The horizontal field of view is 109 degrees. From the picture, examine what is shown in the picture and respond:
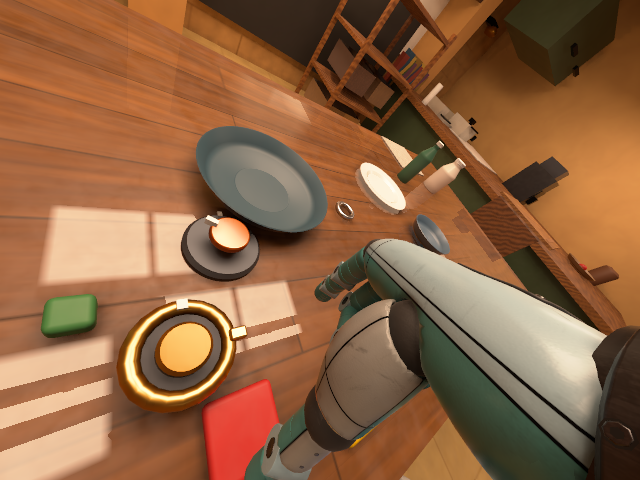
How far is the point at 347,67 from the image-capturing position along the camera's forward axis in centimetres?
230.8

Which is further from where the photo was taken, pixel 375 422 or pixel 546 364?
pixel 375 422

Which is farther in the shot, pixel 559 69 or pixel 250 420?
pixel 559 69

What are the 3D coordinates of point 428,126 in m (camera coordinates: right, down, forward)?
(1.310, -1.371, 2.760)

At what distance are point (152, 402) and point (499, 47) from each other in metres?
5.780

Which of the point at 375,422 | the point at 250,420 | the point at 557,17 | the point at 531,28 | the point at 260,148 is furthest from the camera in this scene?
the point at 531,28

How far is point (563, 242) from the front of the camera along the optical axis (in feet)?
10.532

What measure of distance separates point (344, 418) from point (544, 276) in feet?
8.985

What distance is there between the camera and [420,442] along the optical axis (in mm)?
429

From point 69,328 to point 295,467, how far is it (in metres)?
0.285

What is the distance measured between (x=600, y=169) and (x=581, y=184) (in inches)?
9.09

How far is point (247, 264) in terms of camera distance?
405 mm

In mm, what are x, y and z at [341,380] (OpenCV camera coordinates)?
(8, 53, 86)

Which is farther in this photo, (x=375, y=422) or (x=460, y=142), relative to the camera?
(x=460, y=142)

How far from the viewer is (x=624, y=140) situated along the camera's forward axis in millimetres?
2821

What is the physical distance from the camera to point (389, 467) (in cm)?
37.2

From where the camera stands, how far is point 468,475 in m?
1.390

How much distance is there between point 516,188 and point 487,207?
1.826 metres

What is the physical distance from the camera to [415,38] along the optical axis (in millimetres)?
3265

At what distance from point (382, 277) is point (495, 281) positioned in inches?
1.70

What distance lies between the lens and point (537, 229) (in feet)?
7.462

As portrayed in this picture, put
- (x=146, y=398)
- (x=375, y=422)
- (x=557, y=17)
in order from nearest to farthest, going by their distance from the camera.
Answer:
(x=375, y=422) < (x=146, y=398) < (x=557, y=17)

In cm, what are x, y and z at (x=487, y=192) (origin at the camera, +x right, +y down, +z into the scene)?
(165.0, -46.8, 225.1)
